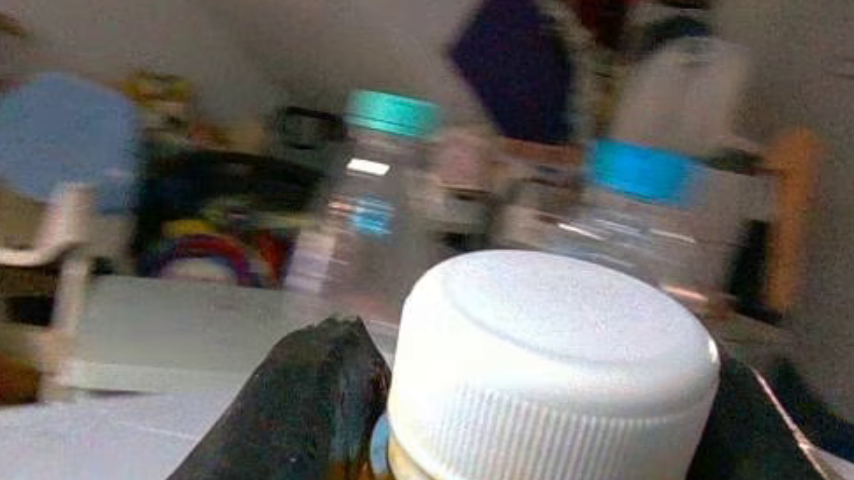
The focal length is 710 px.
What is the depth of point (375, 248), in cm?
29.3
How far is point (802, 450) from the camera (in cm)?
6.6
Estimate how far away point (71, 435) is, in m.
0.369
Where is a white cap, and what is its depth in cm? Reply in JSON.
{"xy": [556, 380], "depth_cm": 5.8}
